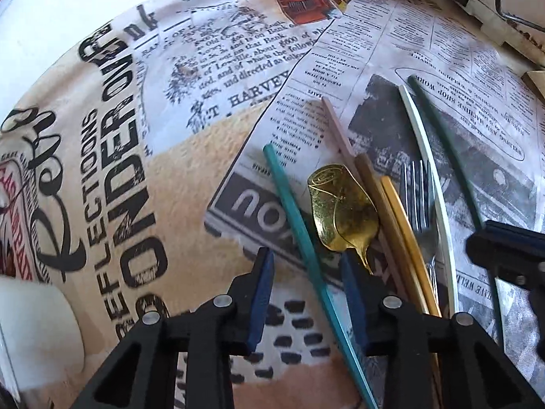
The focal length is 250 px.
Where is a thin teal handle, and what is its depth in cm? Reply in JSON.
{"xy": [293, 215], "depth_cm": 12.9}
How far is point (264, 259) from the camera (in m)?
0.11
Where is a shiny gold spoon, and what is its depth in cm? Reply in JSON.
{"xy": [344, 213], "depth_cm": 12.0}
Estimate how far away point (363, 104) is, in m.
0.15
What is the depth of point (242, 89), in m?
0.16
